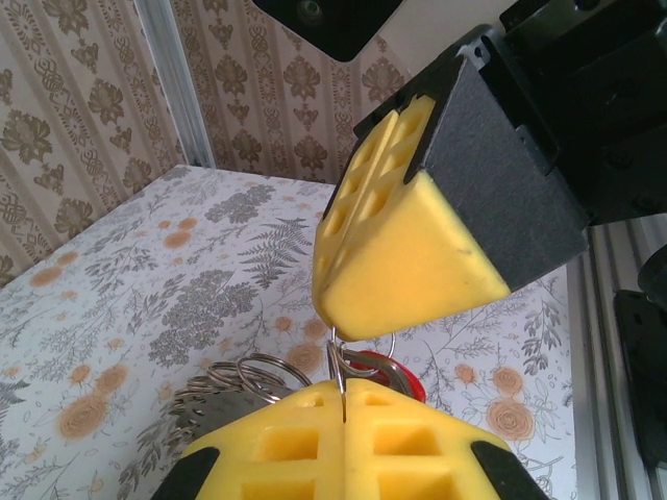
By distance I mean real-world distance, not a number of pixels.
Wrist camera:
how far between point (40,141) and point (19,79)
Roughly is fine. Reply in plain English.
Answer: The estimated distance from point (19,79) to point (40,141) is 8 centimetres.
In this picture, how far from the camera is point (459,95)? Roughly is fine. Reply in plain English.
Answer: Looking through the camera, point (459,95) is about 9 centimetres away.
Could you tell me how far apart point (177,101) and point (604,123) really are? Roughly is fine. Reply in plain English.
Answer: Measured point to point, point (177,101) and point (604,123) are 81 centimetres apart.
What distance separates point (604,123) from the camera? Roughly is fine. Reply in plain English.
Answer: Point (604,123) appears at a camera distance of 10 centimetres.
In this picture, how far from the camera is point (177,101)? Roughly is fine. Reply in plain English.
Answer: In camera coordinates, point (177,101) has a depth of 78 centimetres.
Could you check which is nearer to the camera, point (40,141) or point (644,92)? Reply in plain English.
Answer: In the comparison between point (40,141) and point (644,92), the closer to the camera is point (644,92).
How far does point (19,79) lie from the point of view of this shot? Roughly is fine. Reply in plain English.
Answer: The estimated depth of point (19,79) from the camera is 53 centimetres.
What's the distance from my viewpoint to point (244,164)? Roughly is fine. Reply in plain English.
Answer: In camera coordinates, point (244,164) has a depth of 84 centimetres.
